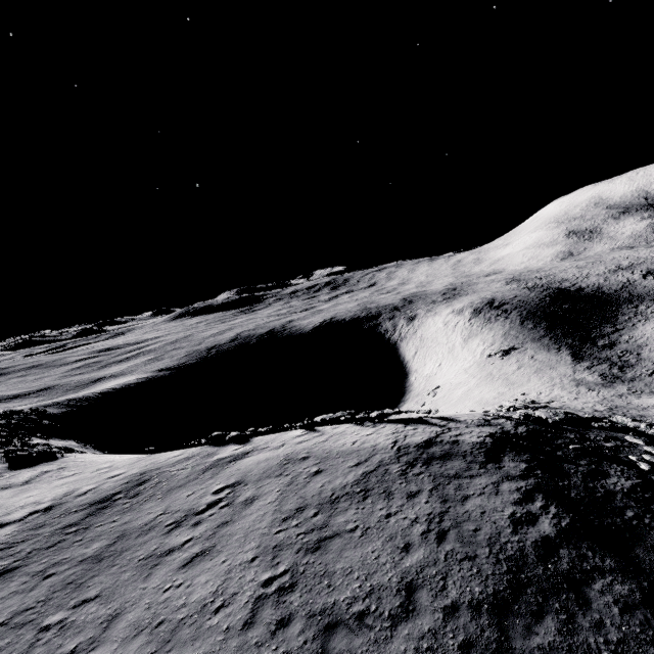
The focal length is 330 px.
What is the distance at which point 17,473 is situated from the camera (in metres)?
21.3

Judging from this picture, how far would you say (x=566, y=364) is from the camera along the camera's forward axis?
49.8 meters

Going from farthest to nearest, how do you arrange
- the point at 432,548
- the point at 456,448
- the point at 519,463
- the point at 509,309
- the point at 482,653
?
the point at 509,309 > the point at 456,448 > the point at 519,463 > the point at 432,548 > the point at 482,653

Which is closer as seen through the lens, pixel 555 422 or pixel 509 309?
pixel 555 422

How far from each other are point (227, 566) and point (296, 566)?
2.26m

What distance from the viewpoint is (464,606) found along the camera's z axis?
8.09 m

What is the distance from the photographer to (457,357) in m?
68.4

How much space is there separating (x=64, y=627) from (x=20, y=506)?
11.0m

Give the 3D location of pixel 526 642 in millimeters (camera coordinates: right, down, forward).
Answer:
(4427, 6986, 7246)

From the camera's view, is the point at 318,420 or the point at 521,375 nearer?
the point at 318,420

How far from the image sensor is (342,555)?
32.8ft

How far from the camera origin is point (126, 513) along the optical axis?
1413cm

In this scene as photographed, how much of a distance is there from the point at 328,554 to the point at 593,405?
3417cm

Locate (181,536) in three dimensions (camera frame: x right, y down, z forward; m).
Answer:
(-5.32, 7.68, 11.95)

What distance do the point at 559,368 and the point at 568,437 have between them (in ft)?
127

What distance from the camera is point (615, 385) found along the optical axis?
39875 millimetres

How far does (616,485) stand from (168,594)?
16.3m

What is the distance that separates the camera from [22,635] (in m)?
9.20

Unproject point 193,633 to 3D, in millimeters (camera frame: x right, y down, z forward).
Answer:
(-3399, 7802, 8336)

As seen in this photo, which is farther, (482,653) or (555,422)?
(555,422)

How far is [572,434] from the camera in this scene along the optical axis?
1805 cm

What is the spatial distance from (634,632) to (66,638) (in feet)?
46.2

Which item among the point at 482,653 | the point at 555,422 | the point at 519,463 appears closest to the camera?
the point at 482,653
